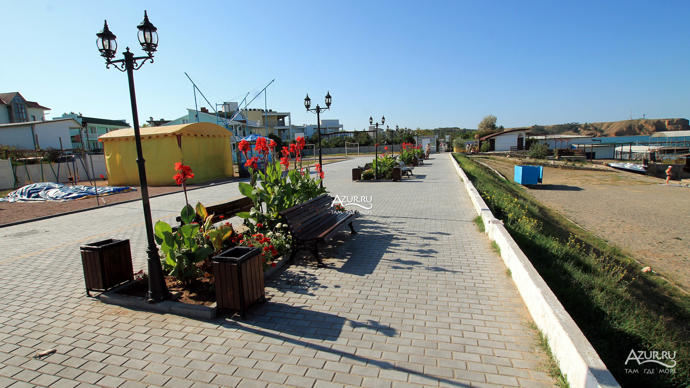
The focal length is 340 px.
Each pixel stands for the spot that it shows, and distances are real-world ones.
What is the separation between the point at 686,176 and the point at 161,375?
43.4 meters

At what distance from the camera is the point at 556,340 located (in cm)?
272

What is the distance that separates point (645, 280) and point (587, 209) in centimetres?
977

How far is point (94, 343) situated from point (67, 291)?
183 cm

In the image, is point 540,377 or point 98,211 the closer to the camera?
point 540,377

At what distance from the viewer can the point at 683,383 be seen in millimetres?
2619

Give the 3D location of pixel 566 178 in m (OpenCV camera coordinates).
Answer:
(18.42, -1.31, 28.42)

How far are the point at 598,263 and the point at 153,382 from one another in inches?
284

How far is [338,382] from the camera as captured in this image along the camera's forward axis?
8.46 ft

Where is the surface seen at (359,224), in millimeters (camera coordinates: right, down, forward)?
(338, 691, 7754)

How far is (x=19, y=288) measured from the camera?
471 cm

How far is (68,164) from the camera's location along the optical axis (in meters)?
21.4

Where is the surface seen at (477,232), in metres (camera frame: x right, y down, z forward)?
(2.68, 0.77, 6.91)

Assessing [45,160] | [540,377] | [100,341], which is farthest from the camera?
[45,160]

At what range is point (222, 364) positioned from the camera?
2859 millimetres

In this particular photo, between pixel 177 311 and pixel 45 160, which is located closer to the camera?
pixel 177 311

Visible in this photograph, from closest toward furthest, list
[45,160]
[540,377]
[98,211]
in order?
[540,377] < [98,211] < [45,160]

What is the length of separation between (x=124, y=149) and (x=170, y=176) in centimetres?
294

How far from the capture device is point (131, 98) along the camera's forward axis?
3752 mm

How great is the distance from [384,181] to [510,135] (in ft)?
148

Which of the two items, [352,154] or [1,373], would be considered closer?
[1,373]

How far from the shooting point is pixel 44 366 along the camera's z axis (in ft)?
9.63

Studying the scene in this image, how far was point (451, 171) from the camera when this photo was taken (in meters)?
20.7
